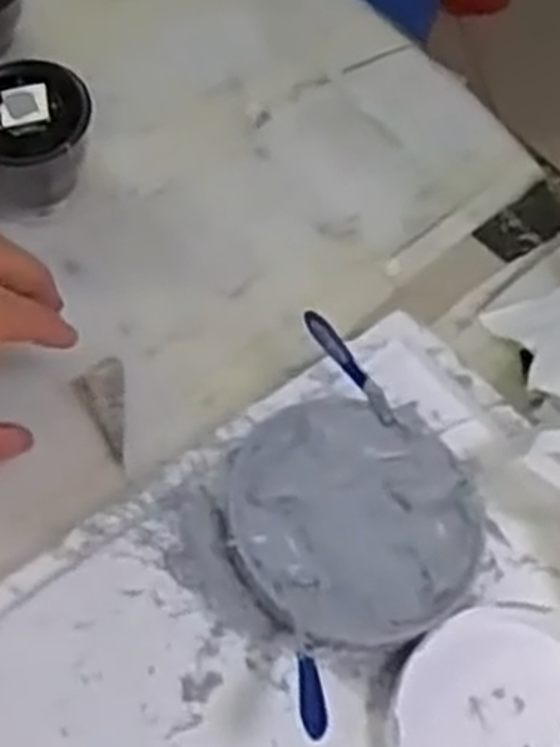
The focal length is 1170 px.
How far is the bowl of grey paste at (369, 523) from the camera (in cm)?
46.2
